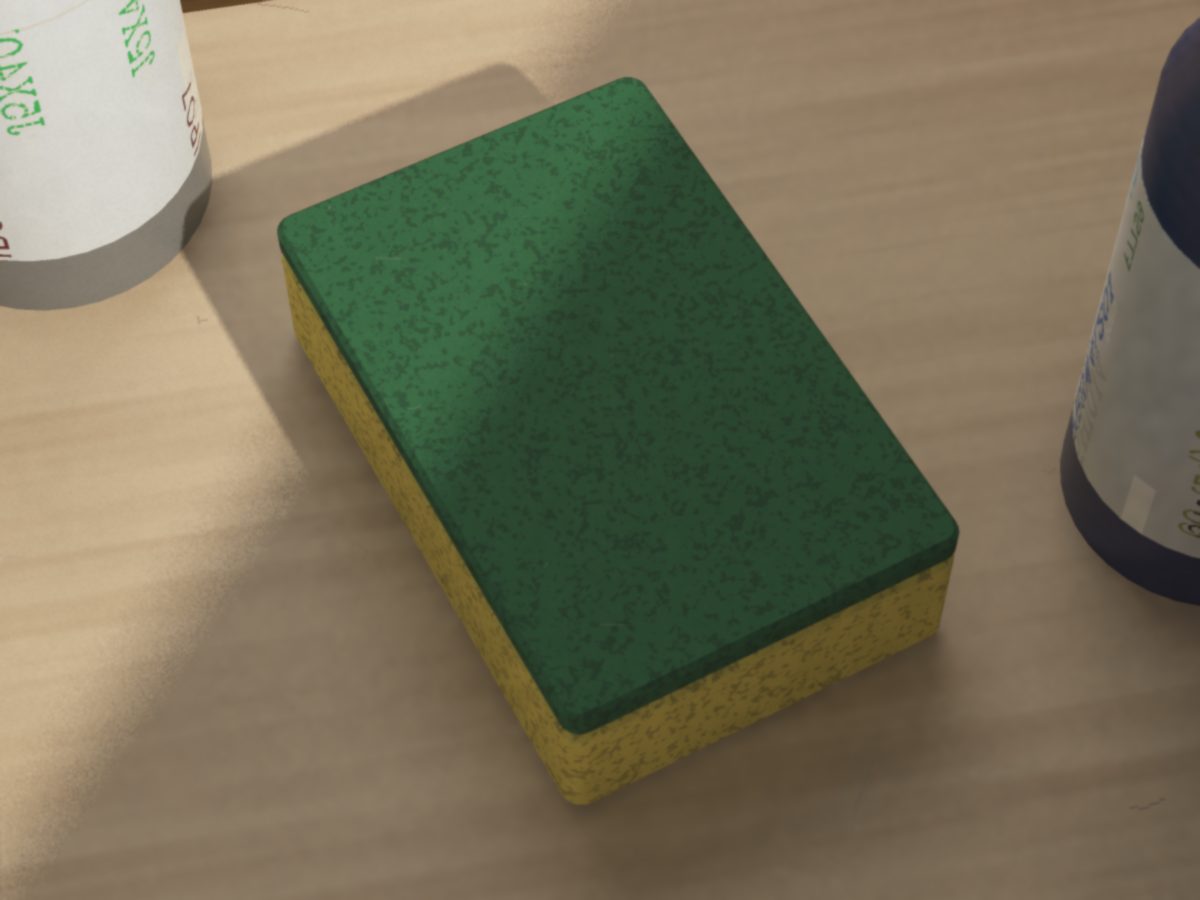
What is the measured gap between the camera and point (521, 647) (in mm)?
406

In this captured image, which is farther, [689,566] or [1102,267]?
[1102,267]

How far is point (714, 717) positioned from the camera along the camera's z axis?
0.422 metres

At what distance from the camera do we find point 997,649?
1.446 ft

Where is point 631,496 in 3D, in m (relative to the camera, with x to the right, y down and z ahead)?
(0.005, 0.007, 0.420)

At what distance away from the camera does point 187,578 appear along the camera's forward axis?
449 mm

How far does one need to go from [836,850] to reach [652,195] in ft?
0.377

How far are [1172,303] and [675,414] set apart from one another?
0.083 metres

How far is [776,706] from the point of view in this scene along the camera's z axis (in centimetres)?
43.1

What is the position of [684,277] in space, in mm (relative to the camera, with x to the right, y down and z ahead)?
(14, -29, 443)

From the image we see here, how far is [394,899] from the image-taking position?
417mm

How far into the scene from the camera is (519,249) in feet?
1.463

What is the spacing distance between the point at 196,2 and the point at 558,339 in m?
0.577

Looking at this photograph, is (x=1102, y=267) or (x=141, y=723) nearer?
(x=141, y=723)

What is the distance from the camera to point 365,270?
44.4cm

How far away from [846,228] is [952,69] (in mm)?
44

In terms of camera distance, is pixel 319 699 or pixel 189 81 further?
pixel 189 81
